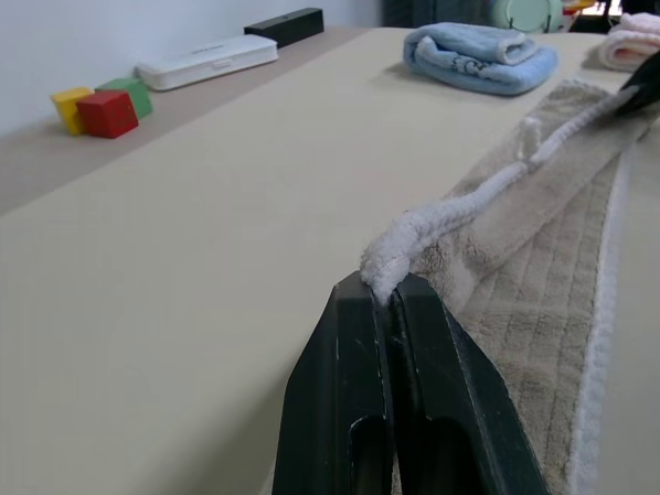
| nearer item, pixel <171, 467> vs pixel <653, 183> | Pixel <171, 467>. |
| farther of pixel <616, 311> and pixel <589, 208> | Pixel <589, 208>. |
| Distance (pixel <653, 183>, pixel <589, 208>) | 7cm. |
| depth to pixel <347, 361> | 6cm. |
